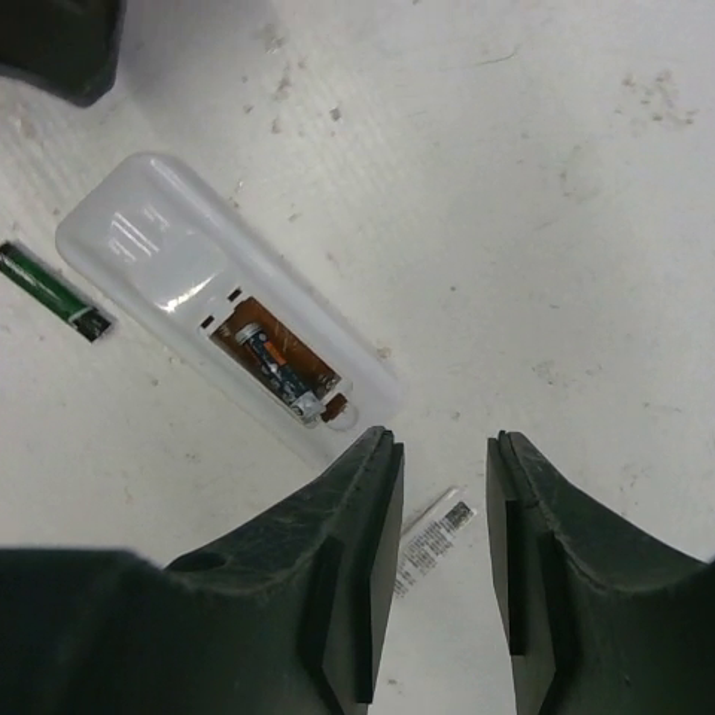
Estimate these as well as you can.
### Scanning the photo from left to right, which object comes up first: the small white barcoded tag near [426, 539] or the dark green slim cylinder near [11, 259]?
the dark green slim cylinder

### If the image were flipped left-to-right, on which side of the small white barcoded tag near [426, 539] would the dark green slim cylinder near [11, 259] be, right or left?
right

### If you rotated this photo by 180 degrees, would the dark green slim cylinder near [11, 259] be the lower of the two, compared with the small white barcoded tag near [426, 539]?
yes

